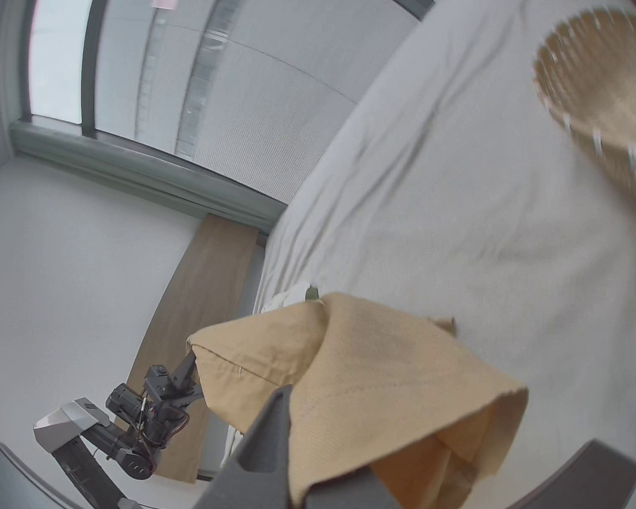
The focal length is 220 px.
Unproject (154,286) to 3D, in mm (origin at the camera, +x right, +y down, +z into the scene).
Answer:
(-892, 160, 978)

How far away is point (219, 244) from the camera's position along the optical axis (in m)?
1.292

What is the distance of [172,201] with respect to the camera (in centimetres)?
128.6

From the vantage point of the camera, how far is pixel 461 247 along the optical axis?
10.17 inches

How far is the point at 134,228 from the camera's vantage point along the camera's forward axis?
1097mm

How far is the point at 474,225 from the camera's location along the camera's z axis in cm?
25.0

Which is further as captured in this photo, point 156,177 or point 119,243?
point 156,177

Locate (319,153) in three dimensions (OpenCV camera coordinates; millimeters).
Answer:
(16, -595, 1225)

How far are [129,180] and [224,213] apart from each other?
723mm

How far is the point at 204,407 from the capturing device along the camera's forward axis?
0.708 m

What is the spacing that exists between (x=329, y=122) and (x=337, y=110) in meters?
0.079

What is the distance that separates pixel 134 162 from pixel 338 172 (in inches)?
49.68

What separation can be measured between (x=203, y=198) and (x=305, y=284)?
1.063m

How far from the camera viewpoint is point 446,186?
31.3cm

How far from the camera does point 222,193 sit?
1.269 meters

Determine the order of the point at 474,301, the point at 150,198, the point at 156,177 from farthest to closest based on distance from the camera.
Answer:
1. the point at 150,198
2. the point at 156,177
3. the point at 474,301

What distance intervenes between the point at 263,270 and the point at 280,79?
1.057m

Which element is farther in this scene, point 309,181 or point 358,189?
point 309,181

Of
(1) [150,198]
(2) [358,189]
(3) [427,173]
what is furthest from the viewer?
(1) [150,198]

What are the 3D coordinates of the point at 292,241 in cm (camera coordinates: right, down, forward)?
(-11.2, -5.6, 95.1)

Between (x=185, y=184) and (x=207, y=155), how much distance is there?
0.241 meters

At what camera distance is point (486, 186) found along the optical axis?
0.813 ft
